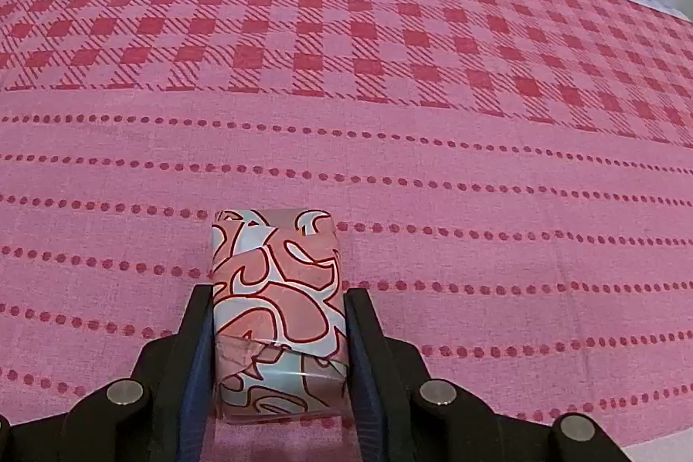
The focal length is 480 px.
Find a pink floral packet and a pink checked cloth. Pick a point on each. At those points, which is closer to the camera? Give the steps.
Pink floral packet: pixel (278, 293), depth: about 10.7 cm
Pink checked cloth: pixel (561, 199), depth: about 15.5 cm
Comparison: 10.7 < 15.5
Closer to the camera: pink floral packet
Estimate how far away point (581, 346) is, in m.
0.119
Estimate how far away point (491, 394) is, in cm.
11.2
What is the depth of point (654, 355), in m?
0.113
